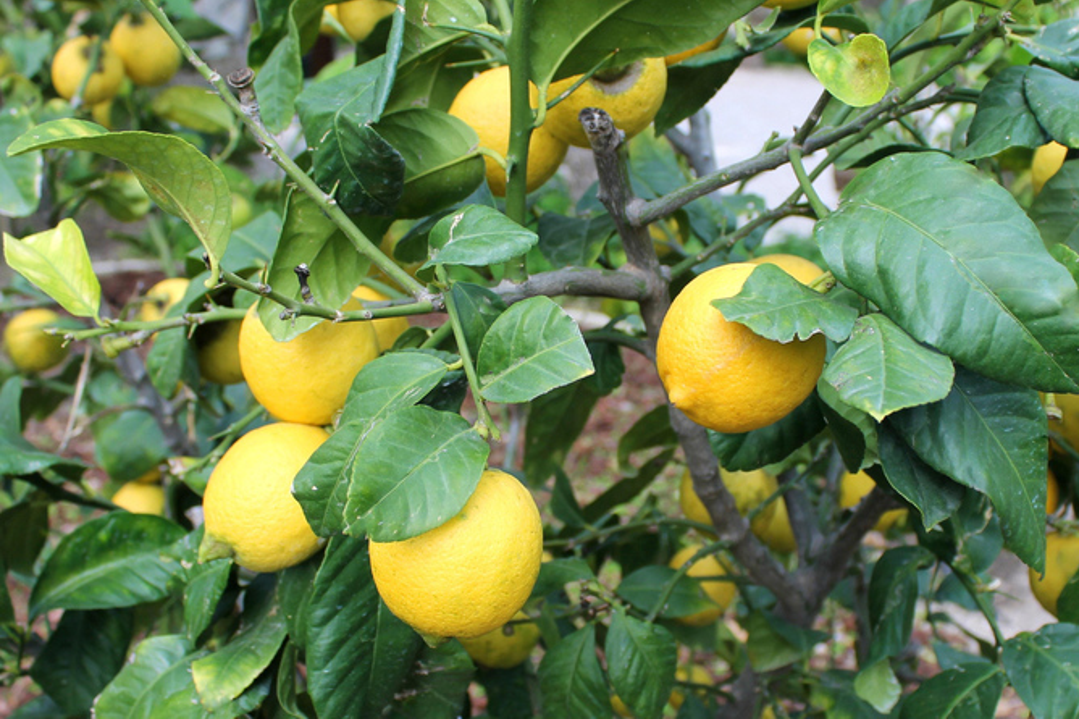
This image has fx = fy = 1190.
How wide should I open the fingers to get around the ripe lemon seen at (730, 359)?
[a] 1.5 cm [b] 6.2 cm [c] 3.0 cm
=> b
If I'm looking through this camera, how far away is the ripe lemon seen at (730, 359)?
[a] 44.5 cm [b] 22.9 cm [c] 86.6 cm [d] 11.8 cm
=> a
